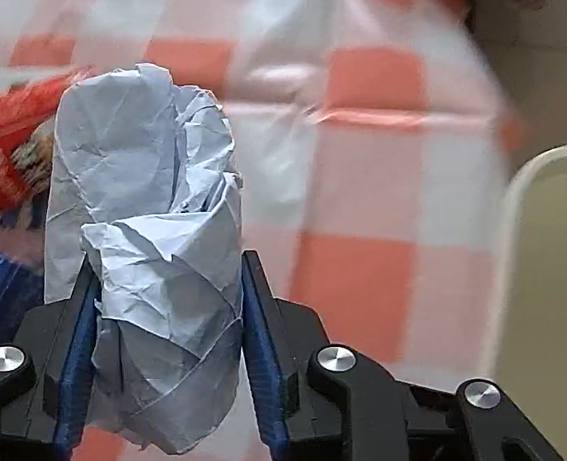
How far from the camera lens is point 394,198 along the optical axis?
9.36 inches

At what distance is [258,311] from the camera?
4.04 inches

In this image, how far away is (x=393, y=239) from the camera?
231 millimetres

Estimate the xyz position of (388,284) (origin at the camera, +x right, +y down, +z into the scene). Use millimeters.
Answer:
(49, 26, 225)

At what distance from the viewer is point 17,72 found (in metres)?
0.291

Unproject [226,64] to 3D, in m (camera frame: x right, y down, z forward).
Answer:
(-0.032, -0.097, 0.276)

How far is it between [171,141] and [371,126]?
15.1 cm

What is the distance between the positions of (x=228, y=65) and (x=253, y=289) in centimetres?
20.1

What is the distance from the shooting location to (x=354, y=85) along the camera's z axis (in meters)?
0.263

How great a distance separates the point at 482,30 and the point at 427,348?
0.508 m

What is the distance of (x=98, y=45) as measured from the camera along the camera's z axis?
294mm

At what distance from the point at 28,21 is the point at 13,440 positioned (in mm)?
351

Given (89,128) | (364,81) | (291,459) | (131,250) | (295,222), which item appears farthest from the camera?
(364,81)

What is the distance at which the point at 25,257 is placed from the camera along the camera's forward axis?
0.247 m

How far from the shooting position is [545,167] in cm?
23.0

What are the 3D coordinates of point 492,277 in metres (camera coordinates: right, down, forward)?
(0.100, 0.025, 0.219)

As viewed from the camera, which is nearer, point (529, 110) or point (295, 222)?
point (295, 222)

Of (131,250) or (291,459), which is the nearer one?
(291,459)

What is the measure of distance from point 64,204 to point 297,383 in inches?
3.32

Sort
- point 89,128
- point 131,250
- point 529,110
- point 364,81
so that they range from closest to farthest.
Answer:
point 131,250, point 89,128, point 364,81, point 529,110

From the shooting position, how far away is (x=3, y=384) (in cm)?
6.7

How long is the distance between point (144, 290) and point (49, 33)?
0.290 m

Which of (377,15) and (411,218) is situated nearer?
(411,218)
